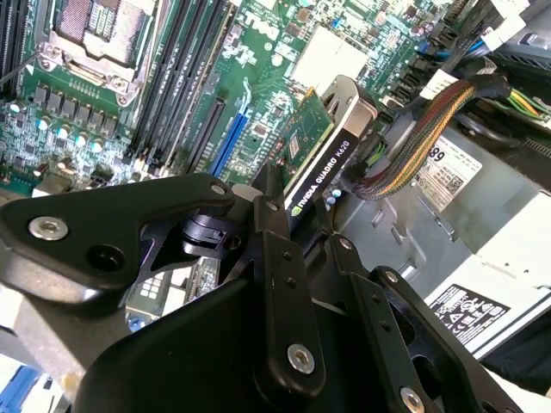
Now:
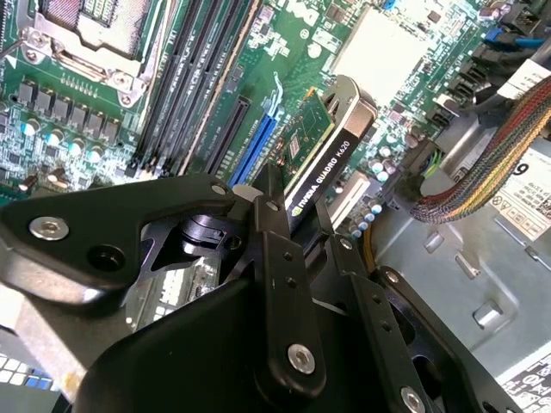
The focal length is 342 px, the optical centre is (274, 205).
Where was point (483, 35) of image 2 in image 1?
[416, 48]
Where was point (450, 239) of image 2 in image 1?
[389, 215]
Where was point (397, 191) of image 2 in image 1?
[343, 174]
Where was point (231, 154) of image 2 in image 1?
[211, 145]
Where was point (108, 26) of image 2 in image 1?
[108, 41]
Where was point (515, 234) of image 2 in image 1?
[429, 207]
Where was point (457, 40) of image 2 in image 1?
[395, 51]
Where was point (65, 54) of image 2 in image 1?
[73, 63]
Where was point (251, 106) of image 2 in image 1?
[226, 105]
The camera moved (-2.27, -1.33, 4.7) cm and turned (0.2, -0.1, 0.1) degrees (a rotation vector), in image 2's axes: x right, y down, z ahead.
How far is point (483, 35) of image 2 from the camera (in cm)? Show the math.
In image 1: (416, 48)
Lens distortion: small
With the camera's turn undone = (416, 48) rotated by (-0.2, 0.1, -0.1) degrees = (416, 49)
Disparity in x = 416 - 483 = -67 px
Pixels from centre = 416 - 274 = 142 px
Depth = (focal length * move right - pixels from centre * move ahead) / disparity = (342 * (-2.27) - 142 * 4.7) / (-67) = (-776.34 - 667.4) / (-67) = -1443.74 / (-67) = 21.5 cm
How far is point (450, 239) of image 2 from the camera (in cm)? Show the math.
In image 1: (389, 215)
Lens distortion: small
With the camera's turn undone = (389, 215) rotated by (-0.2, 0.1, -0.1) degrees = (390, 216)
Disparity in x = 390 - 450 = -60 px
Pixels from centre = 390 - 274 = 116 px
Depth = (focal length * move right - pixels from centre * move ahead) / disparity = (342 * (-2.27) - 116 * 4.7) / (-60) = (-776.34 - 545.2) / (-60) = -1321.54 / (-60) = 22.0 cm
